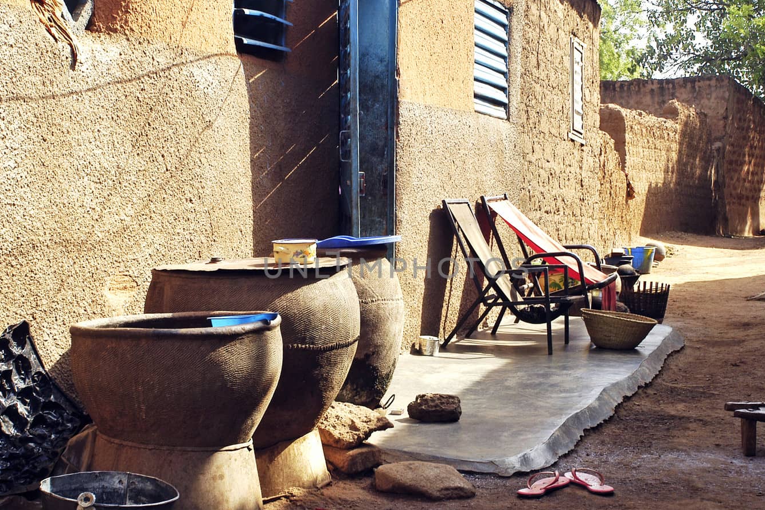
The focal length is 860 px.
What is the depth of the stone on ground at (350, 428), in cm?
352.7
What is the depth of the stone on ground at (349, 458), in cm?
344.7
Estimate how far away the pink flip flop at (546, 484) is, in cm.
332.0
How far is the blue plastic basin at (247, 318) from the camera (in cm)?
284.2
